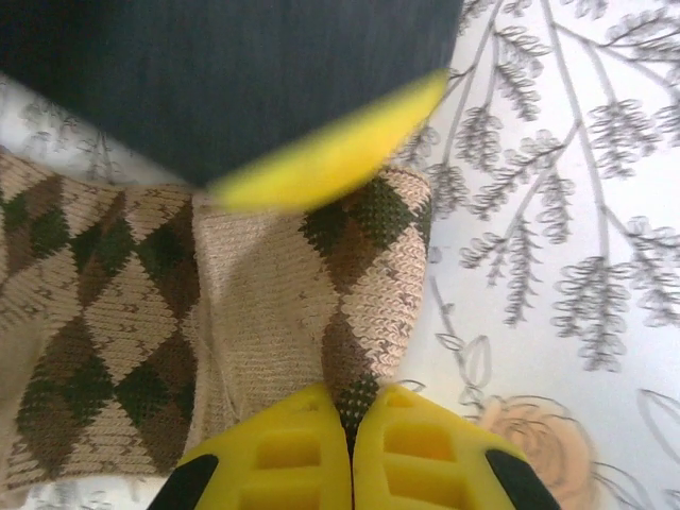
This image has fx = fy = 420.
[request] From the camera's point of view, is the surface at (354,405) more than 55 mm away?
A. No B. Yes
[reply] B
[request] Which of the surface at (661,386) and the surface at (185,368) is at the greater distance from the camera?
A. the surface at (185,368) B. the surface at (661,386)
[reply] A
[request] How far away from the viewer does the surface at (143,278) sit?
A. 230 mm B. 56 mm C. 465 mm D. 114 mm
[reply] D
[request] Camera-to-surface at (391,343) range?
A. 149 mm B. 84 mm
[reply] B
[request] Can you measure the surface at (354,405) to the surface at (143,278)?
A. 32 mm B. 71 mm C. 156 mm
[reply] B
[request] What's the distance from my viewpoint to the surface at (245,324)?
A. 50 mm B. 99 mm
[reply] B
